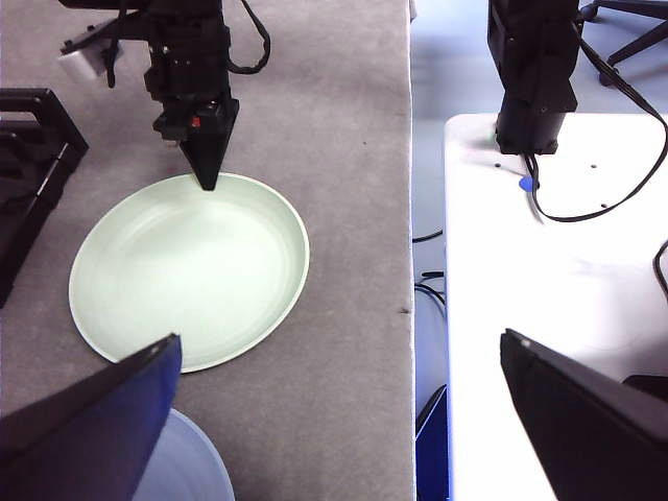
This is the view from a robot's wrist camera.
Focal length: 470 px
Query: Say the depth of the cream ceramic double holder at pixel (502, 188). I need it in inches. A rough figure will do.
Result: Not visible
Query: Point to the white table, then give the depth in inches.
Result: (543, 314), 15 inches
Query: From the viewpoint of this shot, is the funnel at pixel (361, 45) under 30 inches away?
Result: Not visible
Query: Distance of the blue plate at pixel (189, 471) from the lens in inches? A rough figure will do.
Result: Roughly 13 inches
